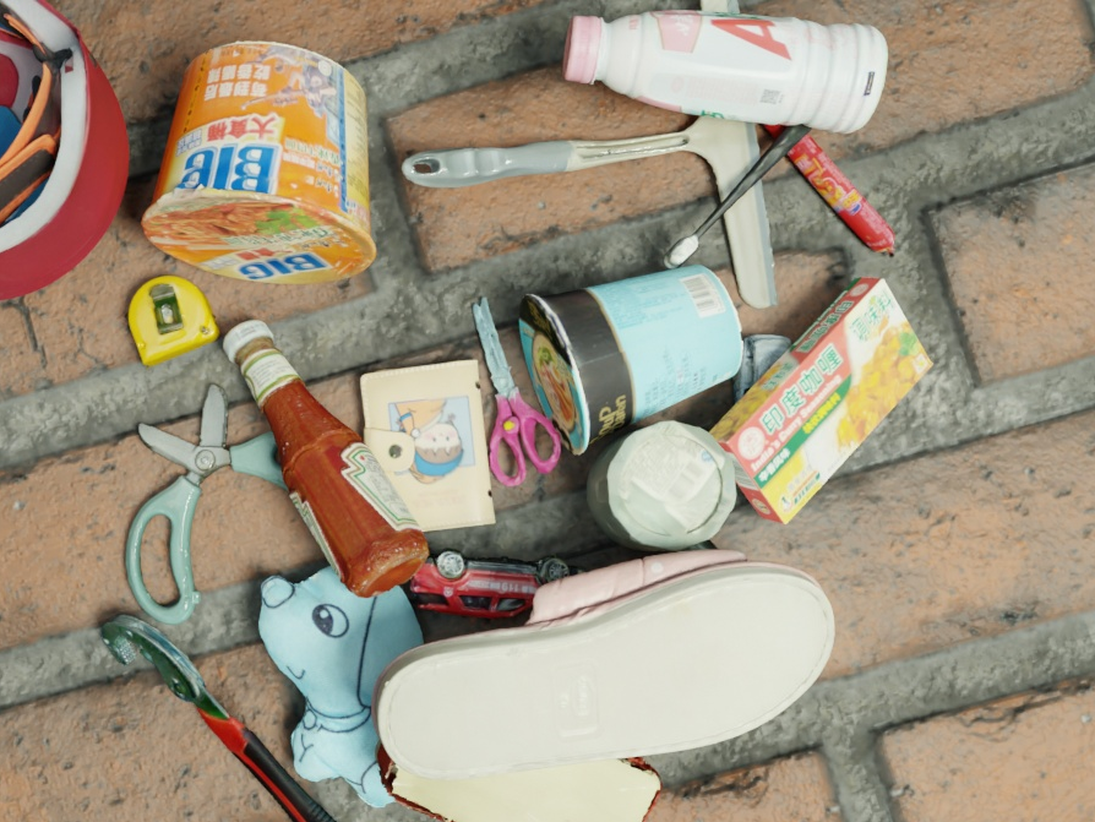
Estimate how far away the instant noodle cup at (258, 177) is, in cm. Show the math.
Opposite edges: (258, 41), (258, 282)
Physical span ≈ 15.7 cm
Span in the image = 282 - 41 = 241 px
Focal length ≈ 1120 px
Distance = focal length × physical span / span in the image = 1120 × 15.7 / 241 = 73.0 cm
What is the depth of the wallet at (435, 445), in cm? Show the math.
Opposite edges: (419, 365), (438, 531)
Physical span ≈ 11.5 cm
Span in the image = √((438 - 419)² + (531 - 365)²) = 167 px
Distance = focal length × physical span / span in the image = 1120 × 11.5 / 167 = 77.1 cm
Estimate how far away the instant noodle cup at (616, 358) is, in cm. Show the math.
Opposite edges: (533, 385), (726, 288)
Physical span ≈ 14.2 cm
Span in the image = √((726 - 533)² + (385 - 288)²) = 216 px
Distance = focal length × physical span / span in the image = 1120 × 14.2 / 216 = 73.6 cm
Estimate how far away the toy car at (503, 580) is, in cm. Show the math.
Opposite edges: (426, 562), (576, 573)
Physical span ≈ 10.1 cm
Span in the image = √((576 - 426)² + (573 - 562)²) = 150 px
Distance = focal length × physical span / span in the image = 1120 × 10.1 / 150 = 75.4 cm
